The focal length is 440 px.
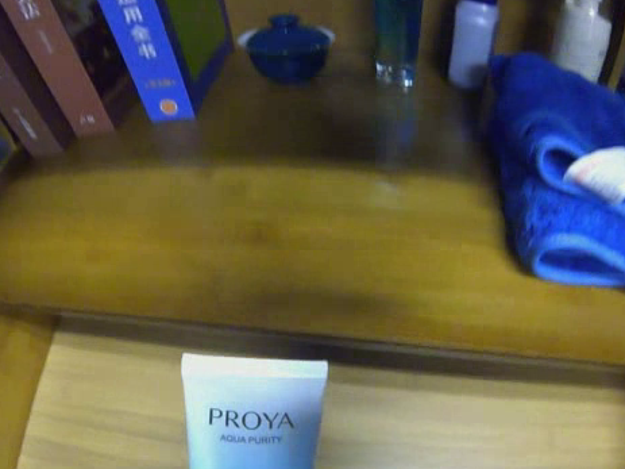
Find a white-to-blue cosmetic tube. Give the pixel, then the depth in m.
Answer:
[250,461], 0.104 m

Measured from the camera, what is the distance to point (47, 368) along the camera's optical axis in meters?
0.301

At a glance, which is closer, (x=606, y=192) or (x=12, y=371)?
(x=606, y=192)

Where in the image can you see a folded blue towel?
(617, 184)

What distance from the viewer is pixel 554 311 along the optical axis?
0.204 metres

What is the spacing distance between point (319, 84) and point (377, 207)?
16.2 centimetres

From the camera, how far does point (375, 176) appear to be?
27.1 centimetres

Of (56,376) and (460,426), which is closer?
(460,426)

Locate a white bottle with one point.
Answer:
(473, 29)

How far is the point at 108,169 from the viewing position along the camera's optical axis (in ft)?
0.952

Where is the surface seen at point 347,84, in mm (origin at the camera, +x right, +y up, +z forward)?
(32, 145, 350)

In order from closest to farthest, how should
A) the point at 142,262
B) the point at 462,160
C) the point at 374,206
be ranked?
the point at 142,262
the point at 374,206
the point at 462,160

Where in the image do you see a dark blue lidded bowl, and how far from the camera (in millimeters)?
[286,50], 305 millimeters

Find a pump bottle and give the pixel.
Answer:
[581,22]

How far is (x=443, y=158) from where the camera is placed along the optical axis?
28.3cm

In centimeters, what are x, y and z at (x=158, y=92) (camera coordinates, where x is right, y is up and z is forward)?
(-10.7, 12.7, 30.2)

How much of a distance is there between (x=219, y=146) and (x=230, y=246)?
10.2 centimetres

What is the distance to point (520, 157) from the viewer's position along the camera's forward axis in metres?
0.207

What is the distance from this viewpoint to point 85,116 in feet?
1.012

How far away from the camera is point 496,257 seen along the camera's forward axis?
0.227 meters

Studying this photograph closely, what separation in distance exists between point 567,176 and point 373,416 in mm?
214

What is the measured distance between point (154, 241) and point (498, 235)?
194 millimetres
